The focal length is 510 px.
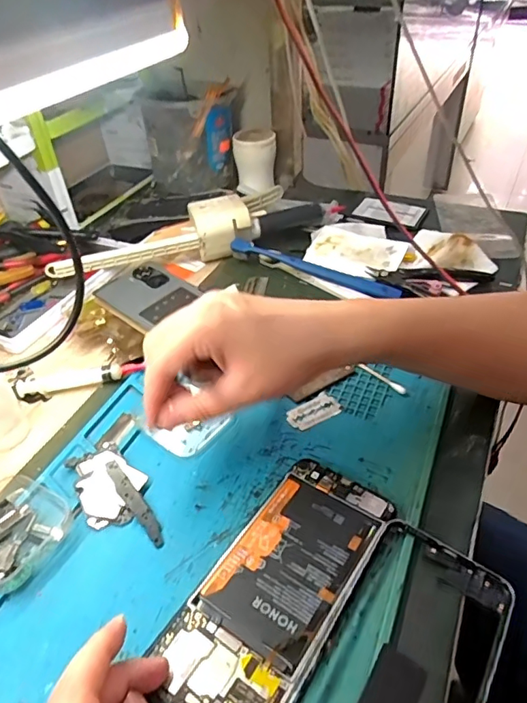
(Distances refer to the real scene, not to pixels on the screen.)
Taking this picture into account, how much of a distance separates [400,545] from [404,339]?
0.124 meters

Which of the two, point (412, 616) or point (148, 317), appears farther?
point (148, 317)

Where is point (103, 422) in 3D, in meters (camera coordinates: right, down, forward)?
(-0.124, 0.055, 0.396)

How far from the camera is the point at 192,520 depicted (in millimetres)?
332

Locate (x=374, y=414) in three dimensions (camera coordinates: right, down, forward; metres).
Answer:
(0.084, 0.048, 0.390)

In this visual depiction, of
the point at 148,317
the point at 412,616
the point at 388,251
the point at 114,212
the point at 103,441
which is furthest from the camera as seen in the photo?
the point at 114,212

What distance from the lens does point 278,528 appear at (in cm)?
31.3

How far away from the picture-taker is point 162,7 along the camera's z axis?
384mm

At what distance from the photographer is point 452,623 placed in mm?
277

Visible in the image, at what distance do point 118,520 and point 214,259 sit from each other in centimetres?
32.6

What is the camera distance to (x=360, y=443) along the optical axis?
36.9 centimetres

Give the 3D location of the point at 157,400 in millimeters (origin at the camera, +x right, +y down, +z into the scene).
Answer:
(-66, 31, 317)

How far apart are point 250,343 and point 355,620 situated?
163 millimetres

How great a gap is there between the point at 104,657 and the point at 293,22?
1.774 ft

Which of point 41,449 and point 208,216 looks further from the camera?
point 208,216

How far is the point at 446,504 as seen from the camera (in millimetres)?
332

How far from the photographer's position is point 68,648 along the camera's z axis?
0.276 m

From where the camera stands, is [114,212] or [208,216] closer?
[208,216]

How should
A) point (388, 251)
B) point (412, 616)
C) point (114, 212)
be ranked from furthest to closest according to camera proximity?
point (114, 212)
point (388, 251)
point (412, 616)

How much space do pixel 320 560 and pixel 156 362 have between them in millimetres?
152

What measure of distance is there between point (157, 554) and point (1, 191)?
0.504 m

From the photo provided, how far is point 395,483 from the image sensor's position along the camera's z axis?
13.36 inches

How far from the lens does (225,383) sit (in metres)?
0.304
